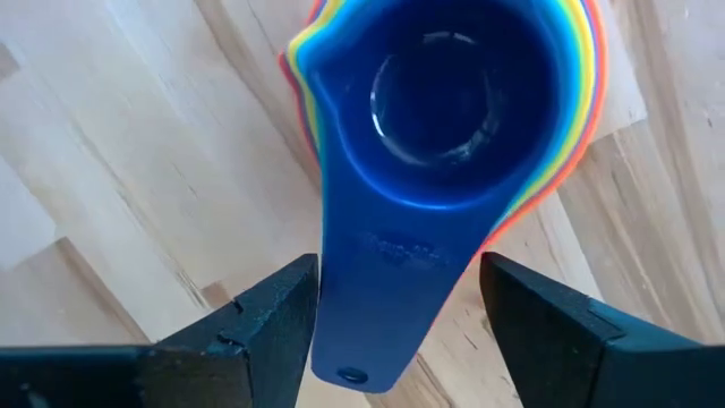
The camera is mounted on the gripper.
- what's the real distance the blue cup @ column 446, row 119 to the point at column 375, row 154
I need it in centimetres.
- In the real scene, the blue cup @ column 446, row 119 and the point at column 375, row 154 are separated by 2.3 centimetres, point to point.
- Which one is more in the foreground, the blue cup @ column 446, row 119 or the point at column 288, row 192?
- Depth-wise, of the blue cup @ column 446, row 119 and the point at column 288, row 192, the nearer is the blue cup @ column 446, row 119.
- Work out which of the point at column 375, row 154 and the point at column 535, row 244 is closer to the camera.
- Checking the point at column 375, row 154 against the point at column 535, row 244, the one with less depth is the point at column 375, row 154.
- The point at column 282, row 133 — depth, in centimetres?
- The z-distance from the camera to the point at column 282, row 133 is 16.2 centimetres.
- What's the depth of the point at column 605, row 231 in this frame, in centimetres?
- The estimated depth of the point at column 605, row 231 from the camera is 16.6 centimetres.
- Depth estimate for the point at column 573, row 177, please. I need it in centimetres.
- The point at column 573, row 177 is at a depth of 16.0 centimetres.
